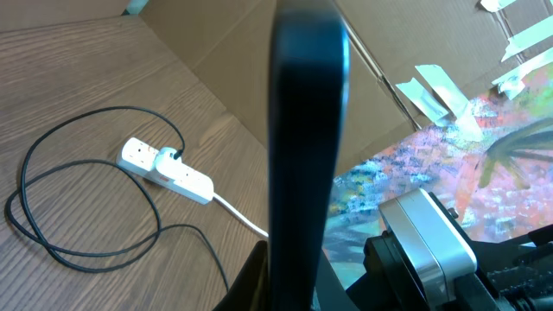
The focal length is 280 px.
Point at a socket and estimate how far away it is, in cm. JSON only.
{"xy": [141, 159], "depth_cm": 51.9}
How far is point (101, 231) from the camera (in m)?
0.427
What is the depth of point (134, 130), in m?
0.580
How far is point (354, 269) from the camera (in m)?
1.274
